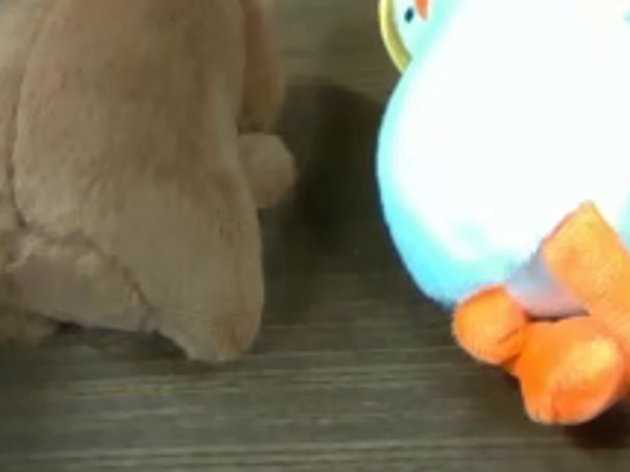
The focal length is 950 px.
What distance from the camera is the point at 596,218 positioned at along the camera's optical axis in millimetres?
205

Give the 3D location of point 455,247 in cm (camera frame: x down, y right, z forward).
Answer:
(0.2, 3.2, 21.8)

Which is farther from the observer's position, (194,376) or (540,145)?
(194,376)

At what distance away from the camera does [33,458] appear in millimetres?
242

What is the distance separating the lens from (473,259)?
21.8 cm

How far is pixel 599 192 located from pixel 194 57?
96mm

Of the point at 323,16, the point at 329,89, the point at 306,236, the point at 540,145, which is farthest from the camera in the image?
the point at 323,16

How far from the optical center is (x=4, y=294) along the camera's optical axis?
0.23 metres

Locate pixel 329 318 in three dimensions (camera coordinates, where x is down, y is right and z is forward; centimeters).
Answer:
(2.2, 0.4, 26.0)

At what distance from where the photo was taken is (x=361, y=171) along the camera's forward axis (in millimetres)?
291

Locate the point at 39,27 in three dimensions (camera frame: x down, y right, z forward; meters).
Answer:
(-0.048, -0.063, 0.214)

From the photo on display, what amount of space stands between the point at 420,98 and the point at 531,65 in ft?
0.09

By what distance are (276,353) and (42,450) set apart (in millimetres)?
64

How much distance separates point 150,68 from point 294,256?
0.08 metres

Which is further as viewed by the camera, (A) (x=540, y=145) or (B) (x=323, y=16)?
(B) (x=323, y=16)

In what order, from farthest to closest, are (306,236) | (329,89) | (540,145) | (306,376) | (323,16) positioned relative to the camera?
(323,16) → (329,89) → (306,236) → (306,376) → (540,145)

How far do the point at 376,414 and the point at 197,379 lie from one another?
0.156 ft

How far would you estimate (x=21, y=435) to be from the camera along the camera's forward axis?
0.806 ft

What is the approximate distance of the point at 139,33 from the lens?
21.4 centimetres

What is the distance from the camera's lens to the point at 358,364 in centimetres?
25.1

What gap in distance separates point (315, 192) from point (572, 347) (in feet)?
0.33

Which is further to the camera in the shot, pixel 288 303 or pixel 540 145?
pixel 288 303

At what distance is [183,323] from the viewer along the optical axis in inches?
9.23
